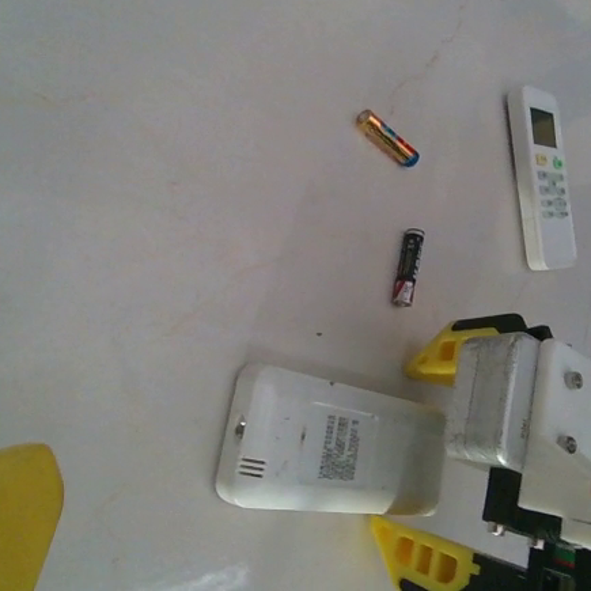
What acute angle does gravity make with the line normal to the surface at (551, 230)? 3°
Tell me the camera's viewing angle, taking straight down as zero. 39°
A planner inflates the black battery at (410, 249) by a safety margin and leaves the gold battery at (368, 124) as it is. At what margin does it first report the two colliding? 35 mm
